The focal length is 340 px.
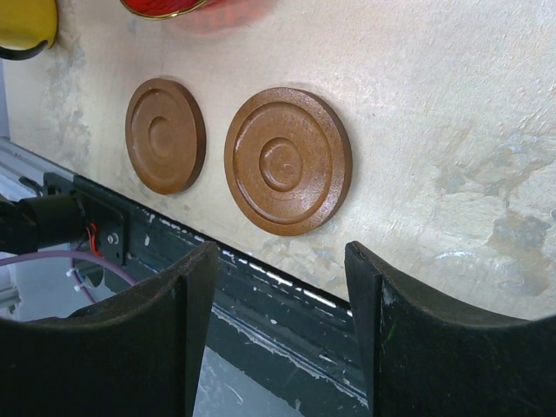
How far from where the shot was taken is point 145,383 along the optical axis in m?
0.072

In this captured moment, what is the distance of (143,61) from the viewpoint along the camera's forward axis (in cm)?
33.6

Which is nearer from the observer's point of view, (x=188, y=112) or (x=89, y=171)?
(x=188, y=112)

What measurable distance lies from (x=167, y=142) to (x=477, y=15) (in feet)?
0.871

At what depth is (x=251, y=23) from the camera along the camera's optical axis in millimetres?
258

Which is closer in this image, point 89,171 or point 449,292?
point 449,292

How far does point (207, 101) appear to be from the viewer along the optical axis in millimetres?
298

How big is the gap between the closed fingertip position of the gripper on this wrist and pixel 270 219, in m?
0.121

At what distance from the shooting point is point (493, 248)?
19.5 centimetres

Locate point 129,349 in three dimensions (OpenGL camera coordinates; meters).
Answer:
(-0.030, -0.026, -0.065)

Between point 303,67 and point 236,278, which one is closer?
point 303,67

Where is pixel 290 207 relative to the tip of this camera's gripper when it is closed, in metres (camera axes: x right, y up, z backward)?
(0.006, 0.020, -0.107)

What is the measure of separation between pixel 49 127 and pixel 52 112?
2.4 centimetres

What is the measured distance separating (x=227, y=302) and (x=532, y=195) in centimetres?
25.6

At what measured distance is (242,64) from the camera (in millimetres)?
270

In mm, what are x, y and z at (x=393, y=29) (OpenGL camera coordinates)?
(66, 111, -204)

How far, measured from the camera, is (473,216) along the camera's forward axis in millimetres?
198

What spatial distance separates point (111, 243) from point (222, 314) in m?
0.176

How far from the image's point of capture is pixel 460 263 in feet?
0.677

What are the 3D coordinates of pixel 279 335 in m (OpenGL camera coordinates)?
(-0.004, -0.106, -0.295)

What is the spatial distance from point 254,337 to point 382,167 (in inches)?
7.42

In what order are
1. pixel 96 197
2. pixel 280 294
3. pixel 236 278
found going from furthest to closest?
pixel 96 197 → pixel 236 278 → pixel 280 294

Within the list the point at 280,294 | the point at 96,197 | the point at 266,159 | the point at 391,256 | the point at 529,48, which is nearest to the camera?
the point at 529,48

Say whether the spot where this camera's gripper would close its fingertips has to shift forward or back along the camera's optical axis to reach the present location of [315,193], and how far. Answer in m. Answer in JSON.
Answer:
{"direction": "forward", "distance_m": 0.092}

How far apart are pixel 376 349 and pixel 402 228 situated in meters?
0.134

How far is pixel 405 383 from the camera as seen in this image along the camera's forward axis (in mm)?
78

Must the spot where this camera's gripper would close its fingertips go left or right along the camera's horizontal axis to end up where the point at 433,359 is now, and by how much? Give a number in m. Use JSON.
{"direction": "right", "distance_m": 0.029}
